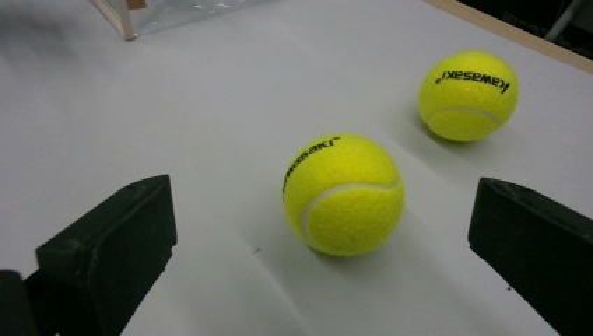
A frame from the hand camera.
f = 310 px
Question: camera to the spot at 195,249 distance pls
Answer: 18.0 centimetres

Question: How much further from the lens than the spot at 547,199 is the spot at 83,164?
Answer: 13.8 centimetres

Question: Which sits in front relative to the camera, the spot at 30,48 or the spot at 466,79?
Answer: the spot at 466,79

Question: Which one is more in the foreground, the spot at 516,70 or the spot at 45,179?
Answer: the spot at 45,179

